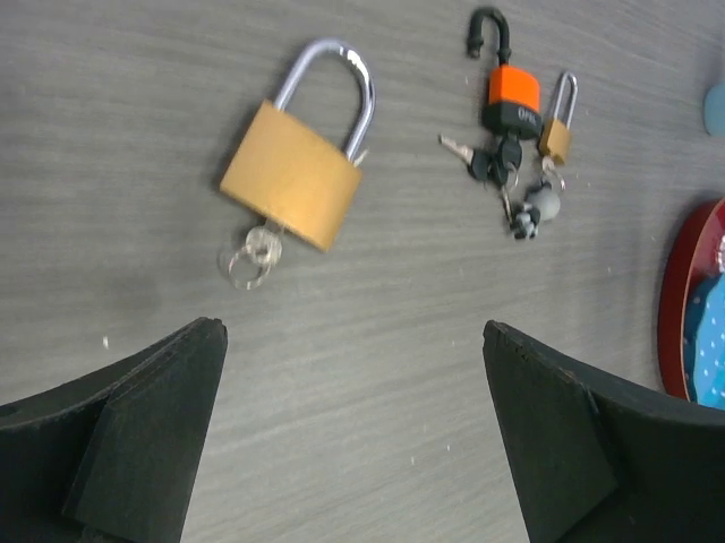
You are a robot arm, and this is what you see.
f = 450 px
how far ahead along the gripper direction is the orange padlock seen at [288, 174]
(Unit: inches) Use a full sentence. Along the gripper's pointing direction, the orange padlock seen at [288, 174] lies ahead of the fingertips by 3.8 inches.
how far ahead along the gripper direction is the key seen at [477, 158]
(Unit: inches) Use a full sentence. Along the gripper's pointing direction, the key seen at [477, 158] lies ahead of the fingertips by 7.1 inches.
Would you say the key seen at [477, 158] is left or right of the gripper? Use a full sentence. To grasp the key seen at [477, 158], the jaws have to slide right.
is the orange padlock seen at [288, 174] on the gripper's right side no
